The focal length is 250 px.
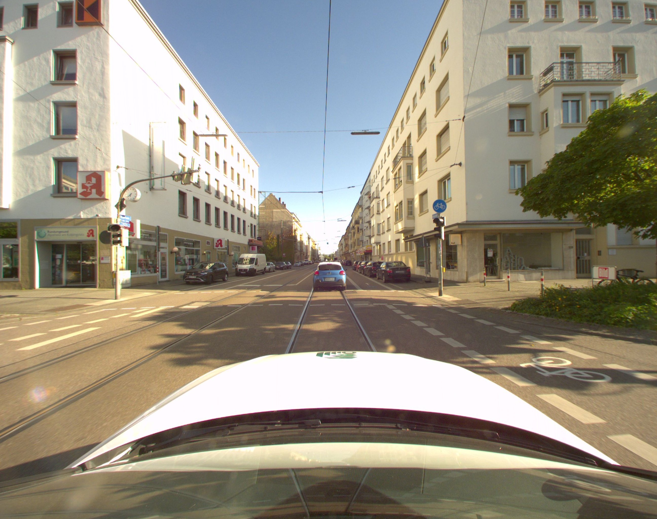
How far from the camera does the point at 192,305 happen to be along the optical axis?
8825 millimetres

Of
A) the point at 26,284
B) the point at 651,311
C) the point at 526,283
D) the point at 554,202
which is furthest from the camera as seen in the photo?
the point at 26,284

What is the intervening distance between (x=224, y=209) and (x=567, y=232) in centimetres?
3000

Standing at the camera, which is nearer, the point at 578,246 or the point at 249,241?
the point at 578,246

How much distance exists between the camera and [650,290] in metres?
5.89

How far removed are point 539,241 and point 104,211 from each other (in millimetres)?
26711

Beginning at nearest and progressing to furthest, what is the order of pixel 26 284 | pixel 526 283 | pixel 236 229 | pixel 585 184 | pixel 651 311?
pixel 651 311 < pixel 585 184 < pixel 526 283 < pixel 26 284 < pixel 236 229

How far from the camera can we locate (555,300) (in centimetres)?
642

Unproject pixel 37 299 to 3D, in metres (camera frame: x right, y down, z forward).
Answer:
(-12.66, 1.74, 10.52)

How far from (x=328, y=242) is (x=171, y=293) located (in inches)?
1861

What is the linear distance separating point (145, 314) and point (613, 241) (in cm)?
2269

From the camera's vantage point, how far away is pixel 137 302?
404 inches

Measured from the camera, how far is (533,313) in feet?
21.8

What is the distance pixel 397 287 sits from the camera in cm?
1407

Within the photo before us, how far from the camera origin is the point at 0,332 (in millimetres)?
5989

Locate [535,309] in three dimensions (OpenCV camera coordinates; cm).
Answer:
(553, 139, 672)

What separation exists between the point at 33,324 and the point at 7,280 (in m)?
12.2

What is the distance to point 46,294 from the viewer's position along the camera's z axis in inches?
478

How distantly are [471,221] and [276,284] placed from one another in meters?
12.2

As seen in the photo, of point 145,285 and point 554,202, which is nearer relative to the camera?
point 554,202

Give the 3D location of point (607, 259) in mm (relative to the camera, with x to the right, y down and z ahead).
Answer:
(15520, 76, 13914)

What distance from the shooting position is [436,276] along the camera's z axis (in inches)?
705
